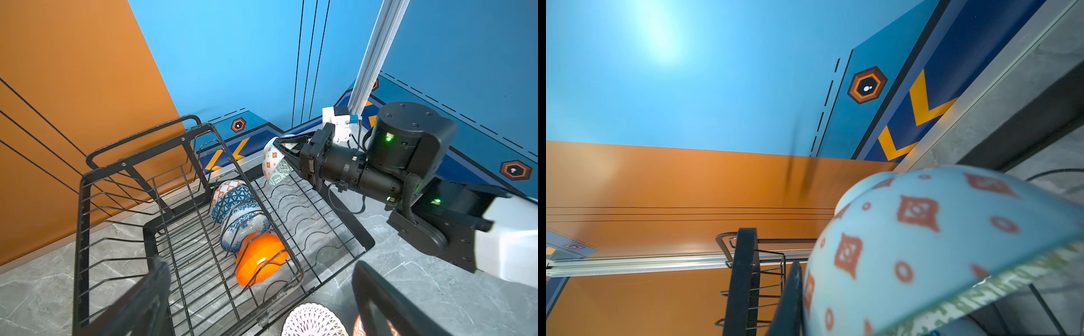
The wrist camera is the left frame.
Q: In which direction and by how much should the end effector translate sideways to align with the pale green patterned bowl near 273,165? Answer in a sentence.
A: In the left-right direction, the pale green patterned bowl near 273,165 is displaced from the claw by 0.025 m to the right.
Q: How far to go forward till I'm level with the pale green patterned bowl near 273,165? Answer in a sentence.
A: Looking down the gripper's axis, the fingertips are behind the pale green patterned bowl near 273,165 by 0.252 m.
